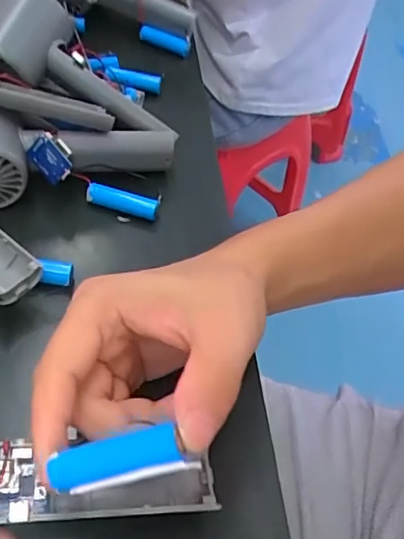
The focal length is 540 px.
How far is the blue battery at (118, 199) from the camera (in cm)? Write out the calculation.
Endpoints: (86, 191), (157, 211)
Actual size ~ 5.1 cm
Apparent size = sqrt((157 - 86)**2 + (211 - 191)**2) = 74 px
Depth = focal length * actual size / apparent size = 540 * 5.1 / 74 = 37.2 cm
